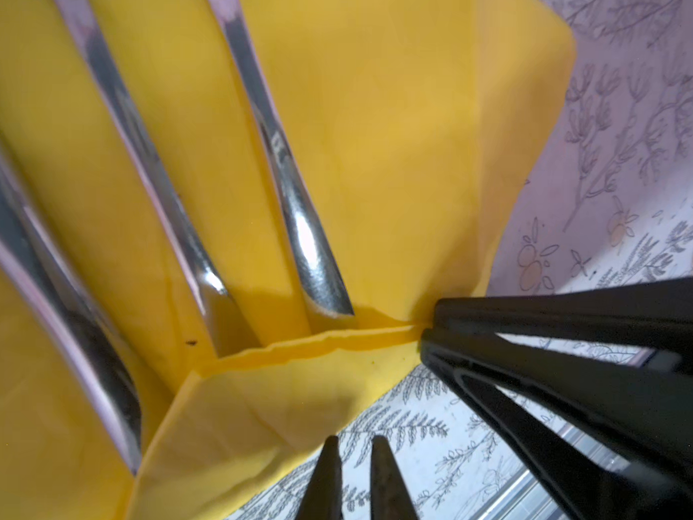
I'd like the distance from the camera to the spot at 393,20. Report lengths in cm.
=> 7.9
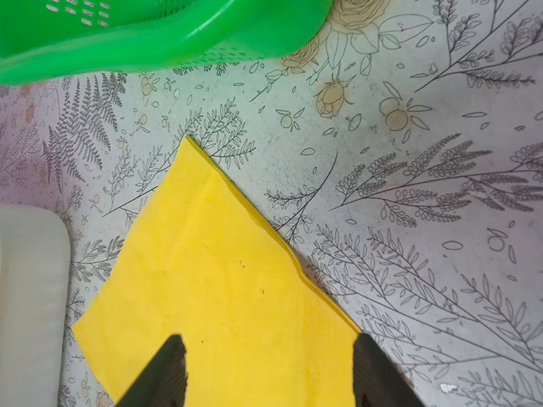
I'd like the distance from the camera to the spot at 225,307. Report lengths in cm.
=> 21.2
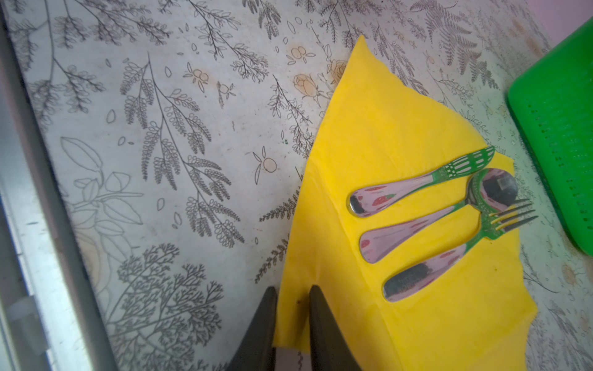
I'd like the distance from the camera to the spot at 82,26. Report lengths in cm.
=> 10.7
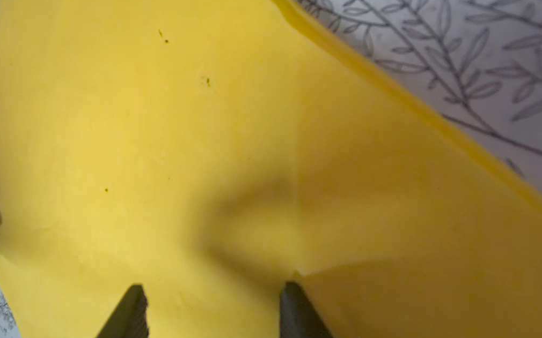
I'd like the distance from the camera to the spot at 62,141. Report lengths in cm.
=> 13.2
